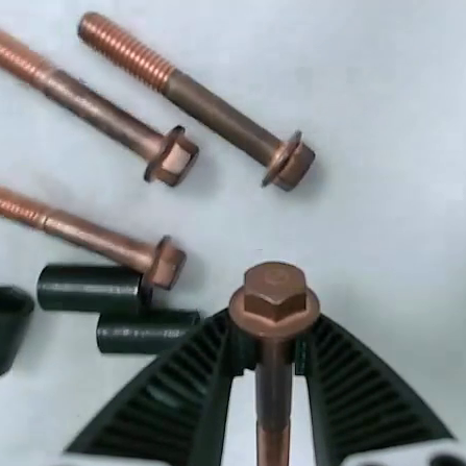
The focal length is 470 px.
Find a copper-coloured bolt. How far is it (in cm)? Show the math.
Location: (288, 158)
Opposite edges: (88, 44), (305, 172)
Size in pixels = sqrt((305 - 88)^2 + (172 - 44)^2) = 252 px
Physical size ≈ 7.4 cm
Depth = focal length * physical size / size in pixels = 470 * 7.4 / 252 = 13.8 cm
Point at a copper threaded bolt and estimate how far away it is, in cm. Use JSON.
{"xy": [161, 261], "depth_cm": 16.0}
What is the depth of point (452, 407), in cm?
20.4
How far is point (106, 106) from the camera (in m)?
0.143
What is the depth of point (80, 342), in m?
0.190
